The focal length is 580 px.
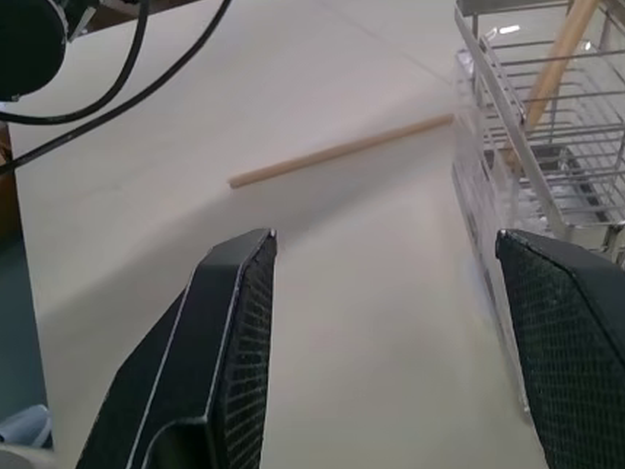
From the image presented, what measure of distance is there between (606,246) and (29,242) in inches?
15.43

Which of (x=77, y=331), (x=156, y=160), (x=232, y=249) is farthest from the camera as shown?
(x=156, y=160)

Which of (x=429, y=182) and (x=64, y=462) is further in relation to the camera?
(x=429, y=182)

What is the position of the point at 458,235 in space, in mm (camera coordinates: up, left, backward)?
(0, -95, -378)

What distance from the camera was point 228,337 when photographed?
2.61 inches

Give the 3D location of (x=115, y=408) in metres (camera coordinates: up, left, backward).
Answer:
(-0.018, 0.021, -0.061)

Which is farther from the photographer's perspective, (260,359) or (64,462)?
(64,462)

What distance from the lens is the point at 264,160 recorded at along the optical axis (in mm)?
467

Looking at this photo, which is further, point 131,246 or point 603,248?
point 131,246

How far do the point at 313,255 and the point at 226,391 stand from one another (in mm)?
318

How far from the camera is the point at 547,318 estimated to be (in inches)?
3.26

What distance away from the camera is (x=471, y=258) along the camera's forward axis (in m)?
0.361

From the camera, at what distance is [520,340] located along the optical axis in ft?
0.314

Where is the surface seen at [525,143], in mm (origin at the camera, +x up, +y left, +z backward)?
(36, -84, -228)

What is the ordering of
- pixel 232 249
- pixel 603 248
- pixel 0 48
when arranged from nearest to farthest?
1. pixel 232 249
2. pixel 603 248
3. pixel 0 48

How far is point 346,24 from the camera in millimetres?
641

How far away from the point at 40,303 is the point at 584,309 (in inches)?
15.08

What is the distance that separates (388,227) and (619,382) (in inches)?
12.98

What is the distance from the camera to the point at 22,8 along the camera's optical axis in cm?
27.0

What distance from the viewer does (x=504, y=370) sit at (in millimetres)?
301

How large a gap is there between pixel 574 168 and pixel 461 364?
0.157 metres

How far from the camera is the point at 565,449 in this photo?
77mm

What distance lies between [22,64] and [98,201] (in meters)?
0.181
